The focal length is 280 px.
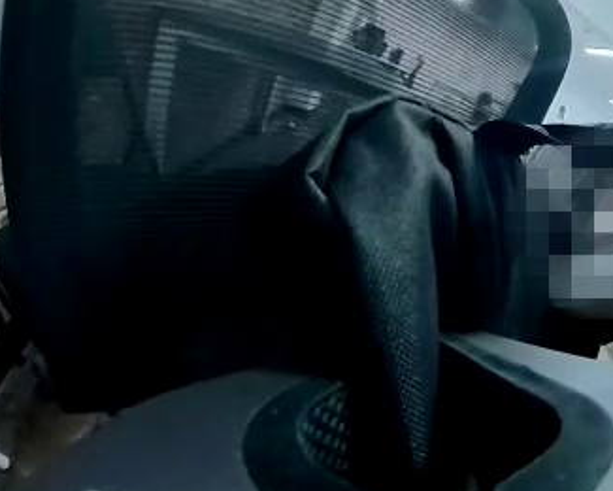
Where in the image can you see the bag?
(395, 261)

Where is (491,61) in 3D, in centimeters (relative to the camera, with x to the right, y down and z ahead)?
(18.2, -19.4, 21.3)

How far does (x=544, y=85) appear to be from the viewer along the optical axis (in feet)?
0.733

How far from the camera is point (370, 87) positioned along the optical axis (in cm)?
19.7

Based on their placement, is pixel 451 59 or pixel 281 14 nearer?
pixel 281 14

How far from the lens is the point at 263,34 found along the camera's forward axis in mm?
155

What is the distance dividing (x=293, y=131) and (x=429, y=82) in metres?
0.135

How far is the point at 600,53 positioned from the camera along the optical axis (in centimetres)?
145.5

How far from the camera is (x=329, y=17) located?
0.162 meters

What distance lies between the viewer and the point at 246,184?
19.5cm

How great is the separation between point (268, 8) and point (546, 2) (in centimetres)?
31.8

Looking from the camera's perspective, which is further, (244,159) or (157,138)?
(244,159)

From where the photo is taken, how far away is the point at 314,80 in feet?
0.590

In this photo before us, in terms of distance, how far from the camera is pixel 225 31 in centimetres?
14.8

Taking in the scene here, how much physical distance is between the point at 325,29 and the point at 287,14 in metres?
0.029

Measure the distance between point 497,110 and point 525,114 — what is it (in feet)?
0.143

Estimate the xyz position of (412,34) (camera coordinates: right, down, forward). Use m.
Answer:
(0.076, -0.175, 0.185)
